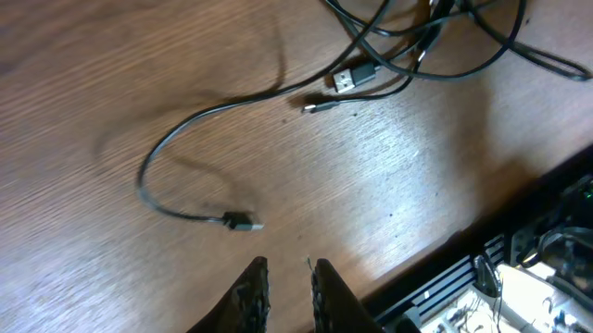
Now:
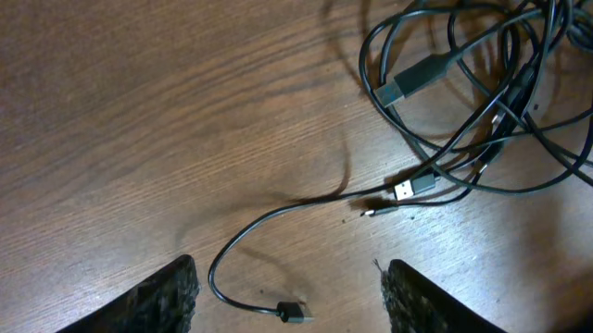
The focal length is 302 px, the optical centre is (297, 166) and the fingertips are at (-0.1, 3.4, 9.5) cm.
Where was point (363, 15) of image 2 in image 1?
out of view
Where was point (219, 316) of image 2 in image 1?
[163, 236]
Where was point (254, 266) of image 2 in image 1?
[193, 177]
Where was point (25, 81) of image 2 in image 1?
out of view
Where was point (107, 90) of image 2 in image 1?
out of view
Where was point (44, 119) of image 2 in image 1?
out of view
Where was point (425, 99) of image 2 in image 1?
out of view
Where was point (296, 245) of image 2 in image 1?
[236, 151]
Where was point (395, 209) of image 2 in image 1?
[336, 104]
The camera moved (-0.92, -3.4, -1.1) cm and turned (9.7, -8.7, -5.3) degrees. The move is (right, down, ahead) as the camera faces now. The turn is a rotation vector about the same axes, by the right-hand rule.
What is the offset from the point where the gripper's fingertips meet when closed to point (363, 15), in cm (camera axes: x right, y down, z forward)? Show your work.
Match in image 1: out of view, so can't triangulate
Estimated depth ≈ 17.4 cm
Right of the camera = (x − centre x) × depth ÷ focal length = (363 − 297) × 17.4 ÷ 302 = 3.8 cm
Down from the camera = (y − centre y) × depth ÷ focal length = (15 − 166) × 17.4 ÷ 302 = -8.7 cm
Offset = (right, down, depth) − fingertips = (3.8, -8.7, 17.4) − (-0.1, 3.4, 9.5) = (3.9, -12.1, 7.9) cm
Between the fingers? no
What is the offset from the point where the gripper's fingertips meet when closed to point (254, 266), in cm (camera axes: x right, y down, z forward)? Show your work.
Match in image 1: (193, 177)
Lens distortion: small
With the camera's turn undone = (193, 177) rotated by (-9.7, 8.7, 5.3) degrees = (238, 220)
Disparity in y = 220 − 266 = -46 px
Pixels from centre = 220 − 166 = 54 px
Depth = (focal length × move down − pixels from centre × move ahead) ÷ disparity = (302 × (-3.4) − 54 × (-1.1)) ÷ (-46) = (-1026.8 − (-59.4)) ÷ (-46) = -967.4 ÷ (-46) = 21.0 cm
Right of the camera = (x − centre x) × depth ÷ focal length = (254 − 297) × 21.0 ÷ 302 = -3.0 cm
Down from the camera = (y − centre y) × depth ÷ focal length = (266 − 166) × 21.0 ÷ 302 = 7.0 cm
Offset = (right, down, depth) − fingertips = (-3.0, 7.0, 21.0) − (-0.1, 3.4, 9.5) = (-2.9, 3.6, 11.5) cm
Between the fingers? no
